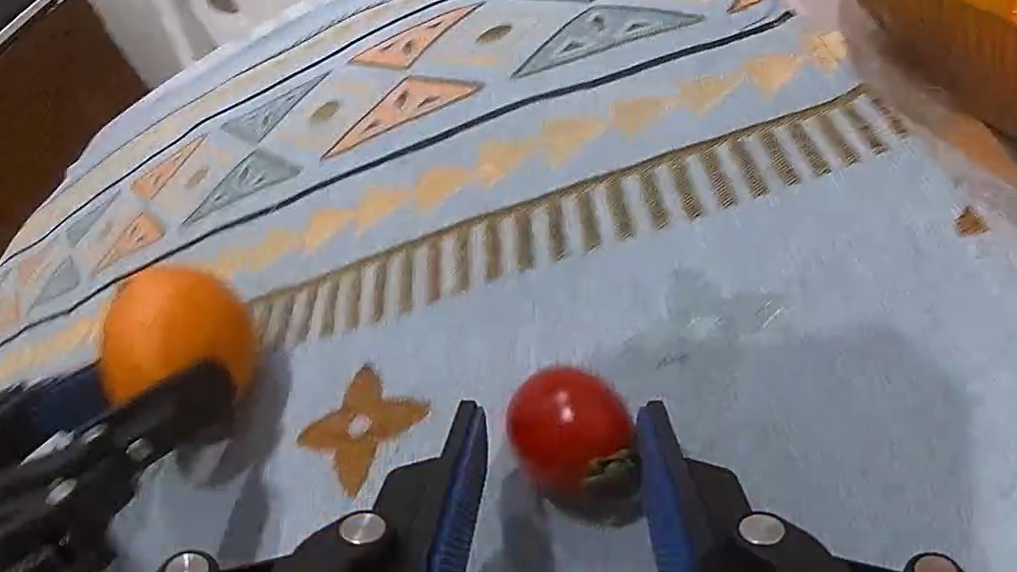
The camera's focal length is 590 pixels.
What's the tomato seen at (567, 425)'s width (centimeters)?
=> ~2.4 centimeters
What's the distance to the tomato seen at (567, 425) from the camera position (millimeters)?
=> ~115 millimeters
